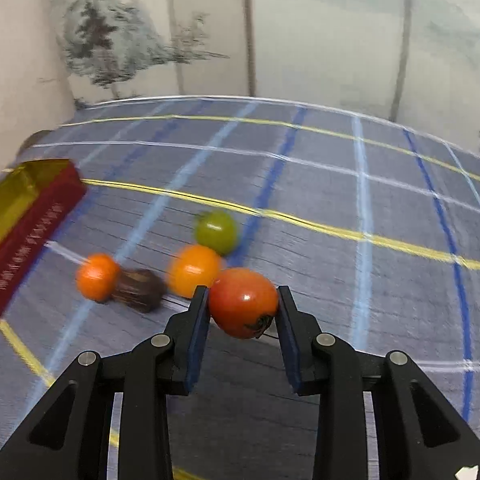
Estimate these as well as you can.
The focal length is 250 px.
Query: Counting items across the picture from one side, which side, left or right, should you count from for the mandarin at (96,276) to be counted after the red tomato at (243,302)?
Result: right
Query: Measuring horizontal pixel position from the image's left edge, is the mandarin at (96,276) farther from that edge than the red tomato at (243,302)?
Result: no
